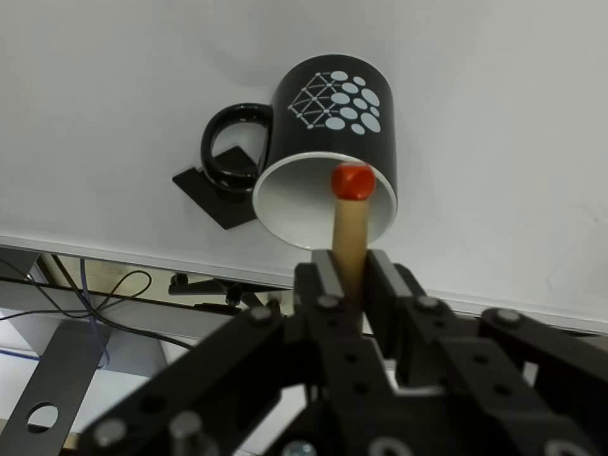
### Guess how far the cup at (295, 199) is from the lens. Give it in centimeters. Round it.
About 29 cm from the camera.

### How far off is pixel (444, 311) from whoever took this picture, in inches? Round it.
I'd estimate 5 in.

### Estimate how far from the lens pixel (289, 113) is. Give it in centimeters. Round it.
It's about 27 cm away.

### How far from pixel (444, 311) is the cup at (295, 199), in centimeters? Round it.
Roughly 17 cm in a straight line.

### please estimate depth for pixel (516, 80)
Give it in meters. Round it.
About 0.30 m.

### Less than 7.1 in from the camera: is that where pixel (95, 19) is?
No.

